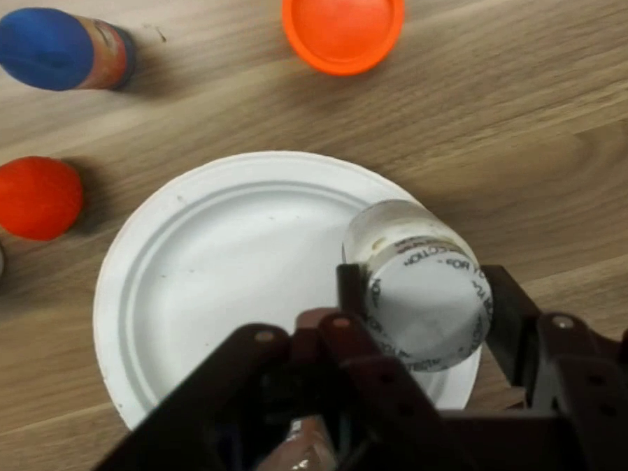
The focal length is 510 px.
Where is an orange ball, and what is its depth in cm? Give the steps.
Position in the image: (32, 198)
Endpoints: (22, 158), (43, 241)
Size in pixels = √((43 - 22)² + (241 - 158)²) = 86 px
Actual size ≈ 4.3 cm
Depth = focal length × actual size / size in pixels = 510 × 4.3 / 86 = 25.5 cm
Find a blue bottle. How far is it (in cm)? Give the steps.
Position in the image: (47, 50)
Endpoints: (26, 84), (46, 8)
Size in pixels = √((46 - 26)² + (84 - 8)²) = 79 px
Actual size ≈ 3.1 cm
Depth = focal length × actual size / size in pixels = 510 × 3.1 / 79 = 20.0 cm
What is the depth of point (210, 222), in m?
0.286
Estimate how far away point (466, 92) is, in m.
0.273
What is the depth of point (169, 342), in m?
0.311
